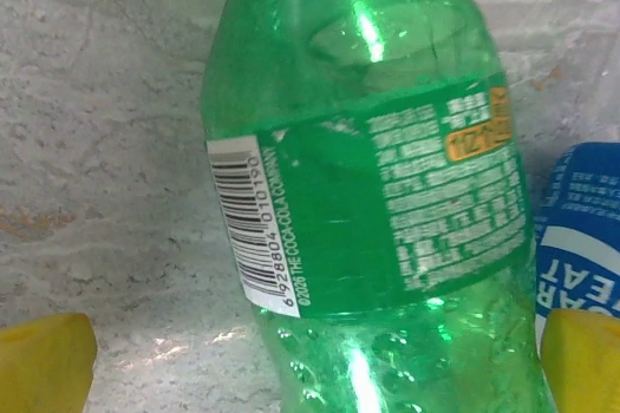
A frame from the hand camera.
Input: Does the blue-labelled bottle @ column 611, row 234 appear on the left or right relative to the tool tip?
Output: right
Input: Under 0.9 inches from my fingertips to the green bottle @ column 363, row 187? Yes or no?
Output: no
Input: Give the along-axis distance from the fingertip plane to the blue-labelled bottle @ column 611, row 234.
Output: approximately 0.8 inches
